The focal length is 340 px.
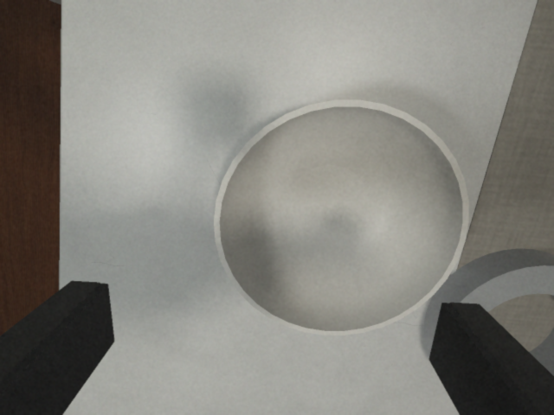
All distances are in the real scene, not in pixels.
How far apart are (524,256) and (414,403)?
14.9 centimetres

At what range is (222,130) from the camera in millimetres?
209

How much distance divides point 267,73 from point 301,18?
0.112 ft

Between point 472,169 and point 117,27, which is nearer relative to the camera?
point 117,27

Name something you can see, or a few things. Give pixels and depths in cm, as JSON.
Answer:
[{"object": "bowl", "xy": [341, 217], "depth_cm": 22.2}]

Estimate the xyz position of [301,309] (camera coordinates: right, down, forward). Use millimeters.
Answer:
(15, 63, 206)

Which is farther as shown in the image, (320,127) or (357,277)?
(357,277)

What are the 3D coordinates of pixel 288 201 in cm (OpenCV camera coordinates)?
(0.8, -0.4, 21.9)

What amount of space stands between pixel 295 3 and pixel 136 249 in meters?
0.186

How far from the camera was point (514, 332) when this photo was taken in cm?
25.1

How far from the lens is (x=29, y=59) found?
0.863 m

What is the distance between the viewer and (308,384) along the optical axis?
0.895ft

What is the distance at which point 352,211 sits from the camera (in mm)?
220

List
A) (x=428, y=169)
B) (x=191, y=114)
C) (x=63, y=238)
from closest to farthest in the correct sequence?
(x=428, y=169) < (x=191, y=114) < (x=63, y=238)

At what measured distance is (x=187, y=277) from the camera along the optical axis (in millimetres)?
243

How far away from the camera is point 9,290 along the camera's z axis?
3.571 feet

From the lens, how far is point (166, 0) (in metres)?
0.187

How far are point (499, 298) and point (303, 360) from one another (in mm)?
145
